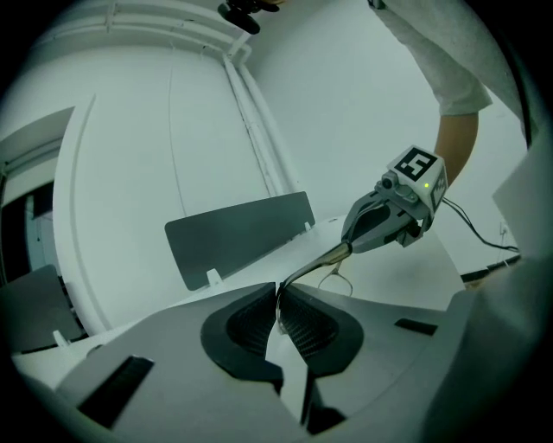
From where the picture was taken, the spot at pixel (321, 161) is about 86.4 centimetres away.
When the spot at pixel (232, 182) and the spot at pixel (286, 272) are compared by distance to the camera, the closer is the spot at pixel (286, 272).
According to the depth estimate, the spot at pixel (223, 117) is 72.0 centimetres from the camera.
